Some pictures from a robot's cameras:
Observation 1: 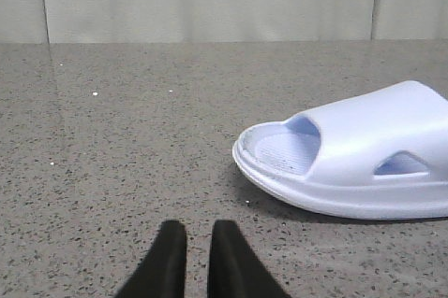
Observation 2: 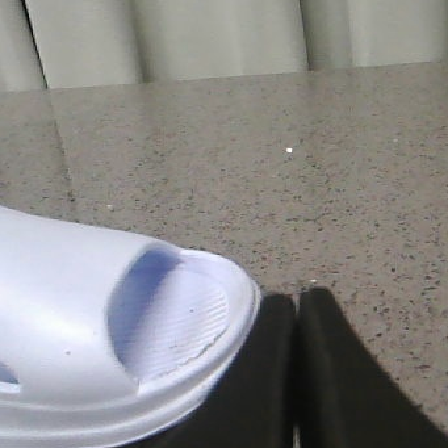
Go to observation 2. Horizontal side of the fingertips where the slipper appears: left
